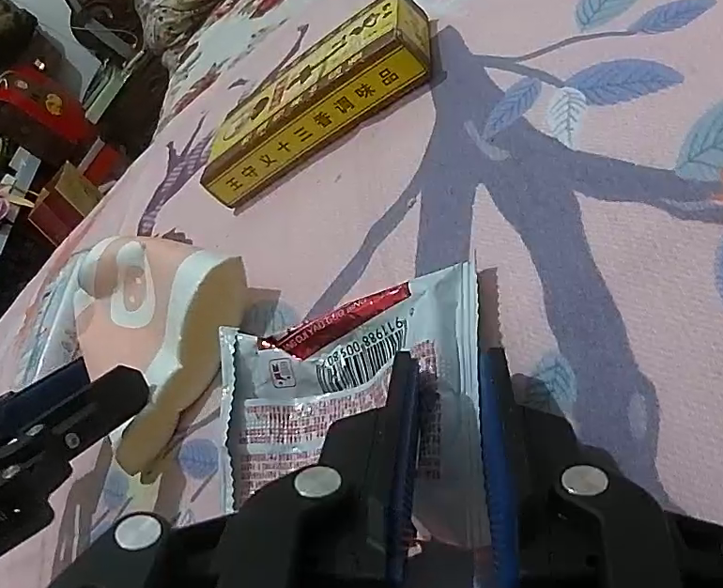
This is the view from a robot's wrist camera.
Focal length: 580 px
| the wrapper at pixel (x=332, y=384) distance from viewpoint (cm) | 15.9 |
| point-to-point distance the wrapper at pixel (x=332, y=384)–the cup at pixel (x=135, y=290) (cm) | 11.3 |
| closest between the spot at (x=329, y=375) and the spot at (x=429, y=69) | spot at (x=329, y=375) |
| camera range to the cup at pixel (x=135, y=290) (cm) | 22.8 |
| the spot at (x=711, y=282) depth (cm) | 10.4 |
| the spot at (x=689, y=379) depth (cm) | 9.9 |
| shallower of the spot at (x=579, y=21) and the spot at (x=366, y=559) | spot at (x=366, y=559) |
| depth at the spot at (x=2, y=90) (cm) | 176.3 |
